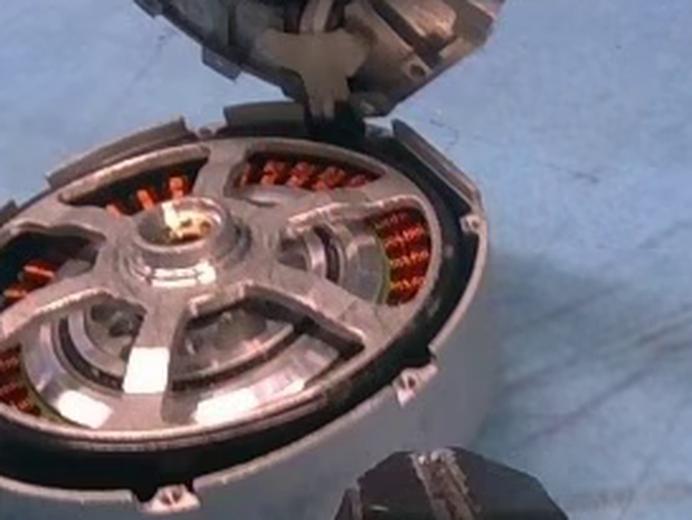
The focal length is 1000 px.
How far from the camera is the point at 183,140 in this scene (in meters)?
0.19

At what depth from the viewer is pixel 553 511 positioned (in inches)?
3.19

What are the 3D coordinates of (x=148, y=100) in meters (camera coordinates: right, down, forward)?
(-0.056, -0.045, 0.287)

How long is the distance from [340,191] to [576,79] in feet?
0.33

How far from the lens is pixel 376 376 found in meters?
0.14

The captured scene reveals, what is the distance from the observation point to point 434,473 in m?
0.09

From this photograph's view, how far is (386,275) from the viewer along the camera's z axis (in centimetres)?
16.2

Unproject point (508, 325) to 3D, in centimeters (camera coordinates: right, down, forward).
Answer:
(3.1, 1.3, 18.9)

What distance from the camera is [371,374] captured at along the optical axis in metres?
0.14

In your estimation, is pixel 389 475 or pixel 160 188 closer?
pixel 389 475

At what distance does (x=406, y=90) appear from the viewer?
17.0cm

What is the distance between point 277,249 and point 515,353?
49mm

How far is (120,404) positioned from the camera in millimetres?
145

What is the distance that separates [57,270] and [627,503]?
10.5cm

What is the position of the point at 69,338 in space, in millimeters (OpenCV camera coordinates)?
(-45, 13, 160)

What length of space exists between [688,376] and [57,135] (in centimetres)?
18.5

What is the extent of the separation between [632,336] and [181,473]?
0.09 metres

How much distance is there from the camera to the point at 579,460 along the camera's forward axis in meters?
0.16
